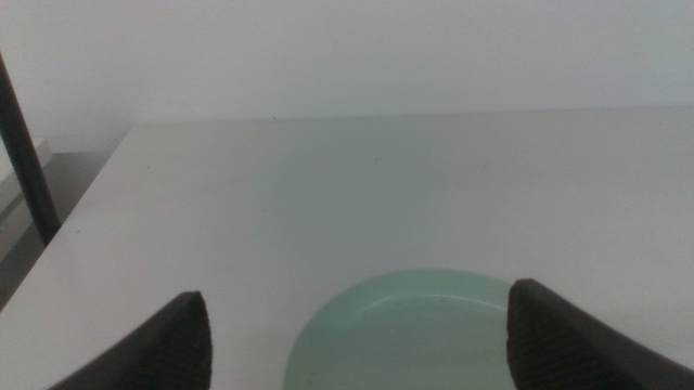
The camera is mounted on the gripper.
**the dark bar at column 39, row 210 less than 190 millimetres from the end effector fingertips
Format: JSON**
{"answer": false}

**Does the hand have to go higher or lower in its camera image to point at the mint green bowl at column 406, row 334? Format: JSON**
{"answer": "down"}

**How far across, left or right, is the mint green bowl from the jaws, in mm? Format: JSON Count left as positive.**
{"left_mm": -34}

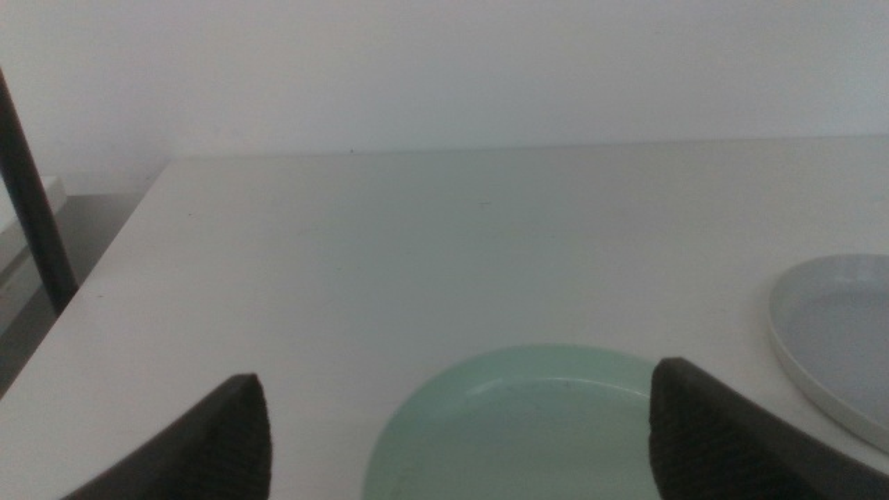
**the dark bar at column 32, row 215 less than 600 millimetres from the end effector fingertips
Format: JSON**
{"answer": true}

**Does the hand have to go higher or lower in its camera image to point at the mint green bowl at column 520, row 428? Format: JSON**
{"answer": "down"}

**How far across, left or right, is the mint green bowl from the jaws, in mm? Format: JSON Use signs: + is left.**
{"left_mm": -34}

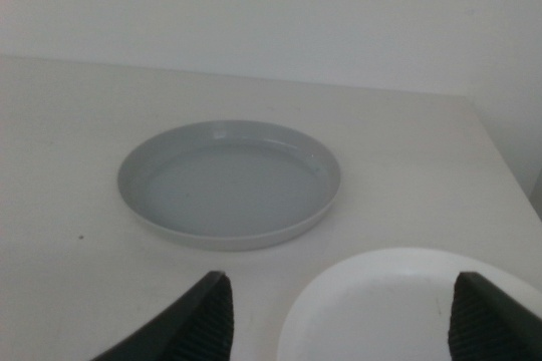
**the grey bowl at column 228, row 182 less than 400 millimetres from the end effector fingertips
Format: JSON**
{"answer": true}

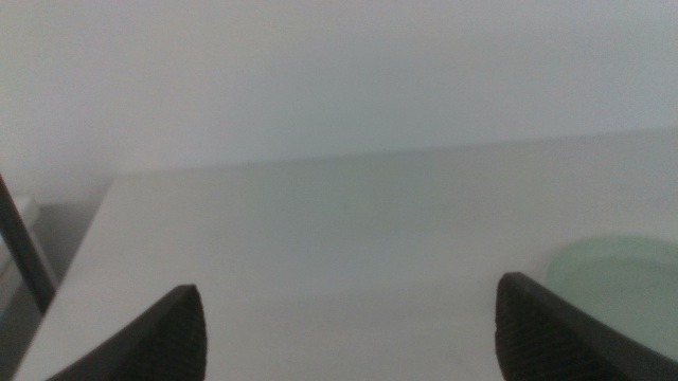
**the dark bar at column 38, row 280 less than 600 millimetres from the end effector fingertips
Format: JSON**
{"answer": true}

